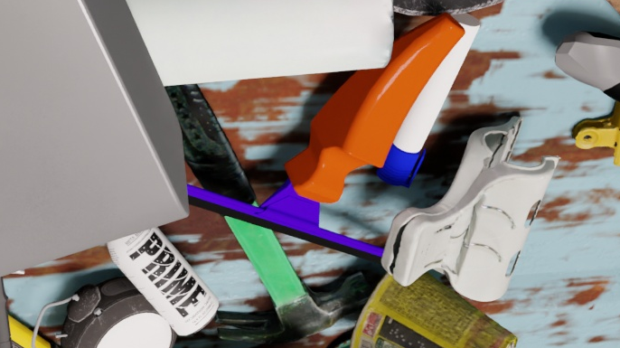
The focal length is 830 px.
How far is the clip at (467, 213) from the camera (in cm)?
60.8
